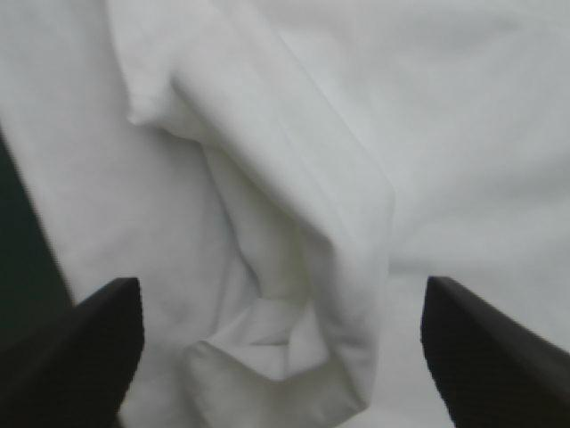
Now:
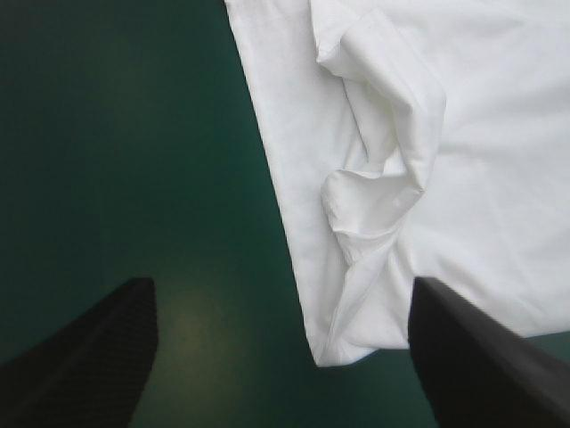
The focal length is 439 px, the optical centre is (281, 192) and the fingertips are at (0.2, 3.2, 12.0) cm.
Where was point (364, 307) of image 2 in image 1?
out of view
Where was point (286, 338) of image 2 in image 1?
out of view
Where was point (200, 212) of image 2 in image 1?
out of view
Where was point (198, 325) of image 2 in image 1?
out of view
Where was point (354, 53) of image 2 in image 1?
[206, 116]
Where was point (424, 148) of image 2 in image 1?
[363, 322]
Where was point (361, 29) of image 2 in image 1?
[212, 59]
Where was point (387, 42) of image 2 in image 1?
[273, 85]
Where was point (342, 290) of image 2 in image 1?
out of view
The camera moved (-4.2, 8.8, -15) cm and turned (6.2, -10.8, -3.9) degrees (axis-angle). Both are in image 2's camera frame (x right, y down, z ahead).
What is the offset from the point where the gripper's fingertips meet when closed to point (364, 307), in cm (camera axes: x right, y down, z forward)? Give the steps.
In image 1: out of view, so can't triangulate
Estimated depth ≈ 32.9 cm
Right of the camera = (x − centre x) × depth ÷ focal length = (364 − 281) × 32.9 ÷ 439 = 6.2 cm
Down from the camera = (y − centre y) × depth ÷ focal length = (307 − 192) × 32.9 ÷ 439 = 8.6 cm
From the fingertips = (right, down, depth) − fingertips = (6.2, 8.6, 32.9) − (0.2, 3.2, 12.0) = (6.0, 5.4, 20.9) cm
Between the fingers? no
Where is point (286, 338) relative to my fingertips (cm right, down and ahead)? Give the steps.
In image 1: out of view, so can't triangulate
Estimated depth ≈ 33.5 cm
Right of the camera = (x − centre x) × depth ÷ focal length = (286 − 281) × 33.5 ÷ 439 = 0.4 cm
Down from the camera = (y − centre y) × depth ÷ focal length = (338 − 192) × 33.5 ÷ 439 = 11.1 cm
From the fingertips = (right, down, depth) − fingertips = (0.4, 11.1, 33.5) − (0.2, 3.2, 12.0) = (0.2, 7.9, 21.5) cm
Between the fingers? no
